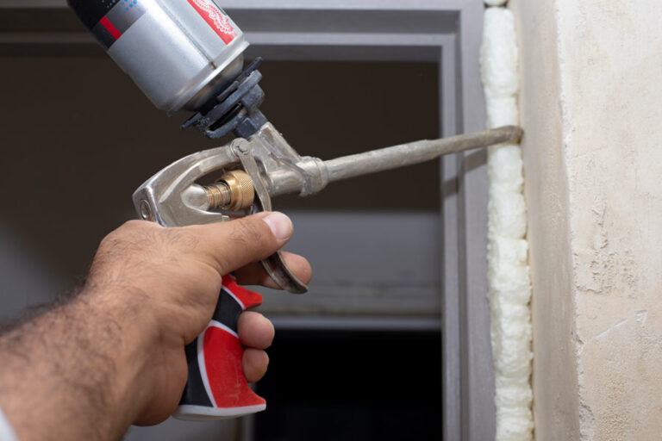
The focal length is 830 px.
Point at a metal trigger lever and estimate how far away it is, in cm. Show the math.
Location: (265, 205)
Endpoints: (240, 138), (291, 293)
Apparent span = sqrt((291 - 240)^2 + (293 - 138)^2) = 163 px
Actual span ≈ 12.0 cm
Depth = focal length * actual span / apparent span = 830 * 12.0 / 163 = 61.1 cm
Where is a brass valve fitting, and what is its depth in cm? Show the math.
Location: (231, 191)
Endpoints: (208, 198), (252, 186)
Apparent span = sqrt((252 - 208)^2 + (198 - 186)^2) = 46 px
Actual span ≈ 3.3 cm
Depth = focal length * actual span / apparent span = 830 * 3.3 / 46 = 59.5 cm
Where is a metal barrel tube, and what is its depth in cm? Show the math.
Location: (417, 152)
Endpoints: (327, 170), (522, 131)
Apparent span = sqrt((522 - 327)^2 + (170 - 131)^2) = 199 px
Actual span ≈ 15.4 cm
Depth = focal length * actual span / apparent span = 830 * 15.4 / 199 = 64.2 cm
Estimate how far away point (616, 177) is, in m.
0.577
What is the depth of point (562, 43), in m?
0.592
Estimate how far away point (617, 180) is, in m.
0.577
